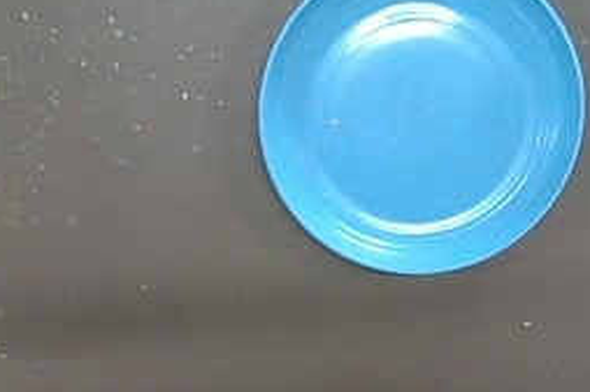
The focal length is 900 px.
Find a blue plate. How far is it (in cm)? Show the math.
Pixel: (423, 105)
Endpoints: (261, 110), (584, 110)
Size in pixels = 584 − 261 = 323 px
Real size ≈ 19.6 cm
Distance from the camera = focal length × real size ÷ size in pixels = 900 × 19.6 ÷ 323 = 54.6 cm
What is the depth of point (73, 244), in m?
0.593
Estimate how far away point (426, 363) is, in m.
0.608
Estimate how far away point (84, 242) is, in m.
0.592
